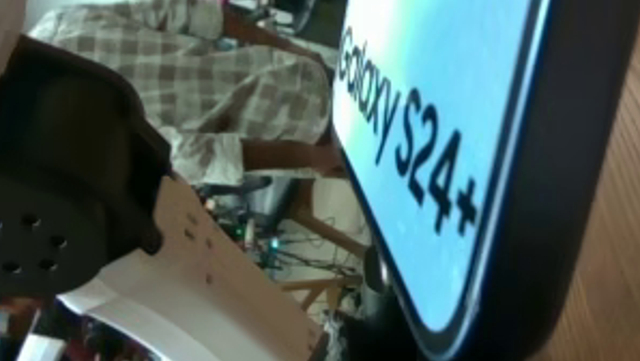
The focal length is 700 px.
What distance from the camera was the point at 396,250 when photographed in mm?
67

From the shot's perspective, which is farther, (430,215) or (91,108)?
(91,108)

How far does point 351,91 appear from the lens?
99 mm

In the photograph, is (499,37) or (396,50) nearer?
(499,37)

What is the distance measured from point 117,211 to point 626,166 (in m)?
0.335

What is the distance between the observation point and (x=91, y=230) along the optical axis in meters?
0.290

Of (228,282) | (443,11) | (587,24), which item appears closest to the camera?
(587,24)

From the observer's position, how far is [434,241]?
0.057m

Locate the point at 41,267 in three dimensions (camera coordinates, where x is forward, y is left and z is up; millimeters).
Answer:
(302, 110, -34)

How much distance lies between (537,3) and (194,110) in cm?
164.1

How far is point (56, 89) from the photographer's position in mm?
311

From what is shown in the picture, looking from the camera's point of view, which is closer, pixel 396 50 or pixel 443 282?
pixel 443 282

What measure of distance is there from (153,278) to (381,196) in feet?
0.905

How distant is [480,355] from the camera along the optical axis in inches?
2.04

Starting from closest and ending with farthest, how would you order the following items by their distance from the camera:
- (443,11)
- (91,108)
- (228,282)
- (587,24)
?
(587,24) < (443,11) < (91,108) < (228,282)

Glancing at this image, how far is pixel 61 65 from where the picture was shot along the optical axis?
32.2 cm

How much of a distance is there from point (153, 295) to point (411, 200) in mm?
294

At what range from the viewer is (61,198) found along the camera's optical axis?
11.02 inches

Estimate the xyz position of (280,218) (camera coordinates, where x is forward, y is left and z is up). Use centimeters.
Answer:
(201.4, 10.4, -10.1)

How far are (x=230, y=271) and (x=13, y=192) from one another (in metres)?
0.121

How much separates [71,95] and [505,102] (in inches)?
11.55

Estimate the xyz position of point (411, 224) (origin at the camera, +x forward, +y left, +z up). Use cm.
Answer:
(6.3, -0.8, -0.4)

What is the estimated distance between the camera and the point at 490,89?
0.049m
